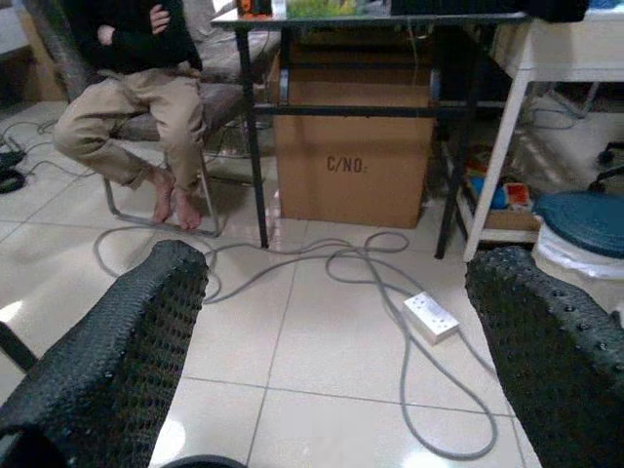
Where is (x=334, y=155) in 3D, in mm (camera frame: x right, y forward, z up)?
(69, 1237, 230)

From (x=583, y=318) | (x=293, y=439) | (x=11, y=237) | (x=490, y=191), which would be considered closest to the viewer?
(x=583, y=318)

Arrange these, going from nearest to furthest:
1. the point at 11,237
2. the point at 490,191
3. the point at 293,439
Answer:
the point at 293,439, the point at 490,191, the point at 11,237

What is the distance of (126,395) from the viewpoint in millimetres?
60

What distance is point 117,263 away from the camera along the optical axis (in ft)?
4.066

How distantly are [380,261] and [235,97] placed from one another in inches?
28.41

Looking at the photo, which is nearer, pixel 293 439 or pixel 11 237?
pixel 293 439

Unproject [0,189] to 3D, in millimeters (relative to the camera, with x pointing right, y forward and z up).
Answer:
(-1239, 1566, 157)

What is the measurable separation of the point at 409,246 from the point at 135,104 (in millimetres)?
941

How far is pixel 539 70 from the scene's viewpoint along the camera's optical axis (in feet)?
2.950

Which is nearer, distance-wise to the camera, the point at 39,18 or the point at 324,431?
the point at 324,431

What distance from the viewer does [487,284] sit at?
0.304 ft

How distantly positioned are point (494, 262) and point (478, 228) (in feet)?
3.644

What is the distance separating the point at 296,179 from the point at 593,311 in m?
1.267

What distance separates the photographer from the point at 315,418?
0.857 meters

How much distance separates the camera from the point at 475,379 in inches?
36.01

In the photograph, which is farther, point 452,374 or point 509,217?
point 509,217

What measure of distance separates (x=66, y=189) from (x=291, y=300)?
3.620ft

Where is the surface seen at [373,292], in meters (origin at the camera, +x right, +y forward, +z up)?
(0.173, 1.122, -0.178)

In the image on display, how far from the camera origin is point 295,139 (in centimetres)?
123.3

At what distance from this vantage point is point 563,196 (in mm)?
980

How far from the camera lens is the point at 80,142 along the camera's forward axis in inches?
43.58

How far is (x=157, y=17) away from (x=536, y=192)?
3.984 ft
